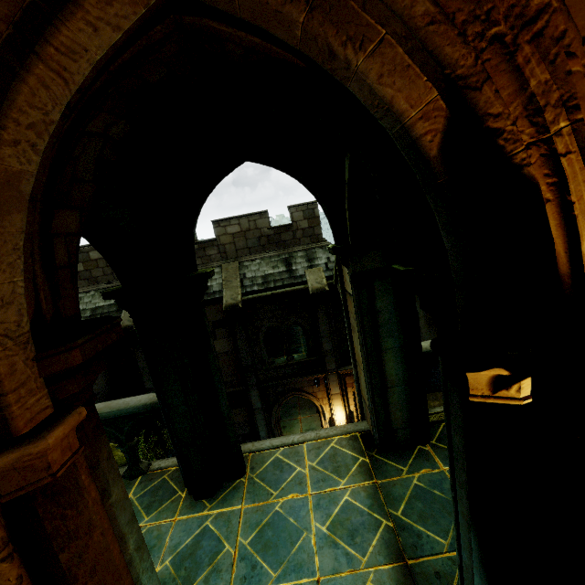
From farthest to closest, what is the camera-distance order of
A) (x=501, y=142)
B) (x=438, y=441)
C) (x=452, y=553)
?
(x=438, y=441) > (x=452, y=553) > (x=501, y=142)

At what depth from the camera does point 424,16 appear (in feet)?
2.59

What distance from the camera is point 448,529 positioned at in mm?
3311

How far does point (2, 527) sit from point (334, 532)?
350 cm

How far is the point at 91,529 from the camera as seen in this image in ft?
4.54

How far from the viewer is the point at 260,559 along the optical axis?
338cm

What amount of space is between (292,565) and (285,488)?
1.01 meters

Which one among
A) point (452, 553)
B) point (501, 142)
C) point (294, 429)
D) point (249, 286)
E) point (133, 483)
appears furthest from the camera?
point (294, 429)

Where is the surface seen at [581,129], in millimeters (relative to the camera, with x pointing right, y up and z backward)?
(808, 456, -817)

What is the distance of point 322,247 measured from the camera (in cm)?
1388

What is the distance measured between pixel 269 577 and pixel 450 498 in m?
2.33

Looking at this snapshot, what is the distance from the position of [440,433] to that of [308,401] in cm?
1741

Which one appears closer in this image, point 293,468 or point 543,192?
point 543,192

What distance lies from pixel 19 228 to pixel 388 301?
3815 millimetres

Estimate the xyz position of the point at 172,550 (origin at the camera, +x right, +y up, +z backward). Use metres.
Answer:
(-1.51, -3.24, -3.67)

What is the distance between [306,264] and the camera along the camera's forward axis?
1356cm

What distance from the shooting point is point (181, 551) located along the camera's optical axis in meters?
3.63

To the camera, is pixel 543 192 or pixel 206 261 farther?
pixel 206 261

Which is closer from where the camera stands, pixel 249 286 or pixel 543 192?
pixel 543 192

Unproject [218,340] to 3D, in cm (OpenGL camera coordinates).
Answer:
(-345, -222, -1354)

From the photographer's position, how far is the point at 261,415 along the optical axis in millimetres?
14148

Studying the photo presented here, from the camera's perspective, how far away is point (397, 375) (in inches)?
170

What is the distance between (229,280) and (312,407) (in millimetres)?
11837
